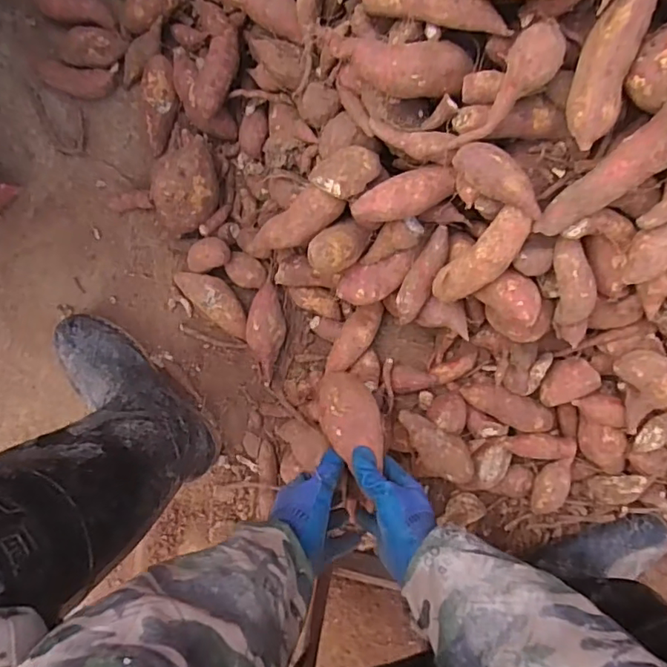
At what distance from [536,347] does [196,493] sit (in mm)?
473

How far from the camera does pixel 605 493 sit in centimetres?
66.2

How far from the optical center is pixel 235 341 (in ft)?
2.31

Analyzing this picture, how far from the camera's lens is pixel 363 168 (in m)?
0.49

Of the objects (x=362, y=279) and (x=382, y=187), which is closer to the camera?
(x=382, y=187)

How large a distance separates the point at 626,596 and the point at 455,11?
54.8cm

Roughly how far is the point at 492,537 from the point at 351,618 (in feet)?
0.72

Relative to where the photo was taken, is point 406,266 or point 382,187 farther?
point 406,266

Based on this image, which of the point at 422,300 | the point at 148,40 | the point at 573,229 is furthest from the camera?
the point at 148,40

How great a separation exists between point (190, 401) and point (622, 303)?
51.6cm

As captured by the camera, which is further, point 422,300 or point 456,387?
point 456,387

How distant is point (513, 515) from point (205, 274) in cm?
49.4

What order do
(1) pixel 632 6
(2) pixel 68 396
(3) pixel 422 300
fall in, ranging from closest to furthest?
1. (1) pixel 632 6
2. (3) pixel 422 300
3. (2) pixel 68 396

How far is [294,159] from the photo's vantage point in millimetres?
548

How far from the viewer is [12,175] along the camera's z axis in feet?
2.28

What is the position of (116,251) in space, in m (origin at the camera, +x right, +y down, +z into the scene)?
(-0.283, -0.107, 0.700)

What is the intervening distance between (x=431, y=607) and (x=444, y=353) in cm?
30.8

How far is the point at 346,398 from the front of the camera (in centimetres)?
59.1

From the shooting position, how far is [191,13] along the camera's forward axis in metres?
0.65

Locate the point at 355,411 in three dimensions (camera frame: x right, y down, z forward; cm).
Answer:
(2.3, 8.3, 58.4)

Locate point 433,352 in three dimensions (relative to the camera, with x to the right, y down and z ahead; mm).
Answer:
(128, 24, 694)

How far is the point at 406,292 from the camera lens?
57.1 centimetres

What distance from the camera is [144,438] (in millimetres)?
557
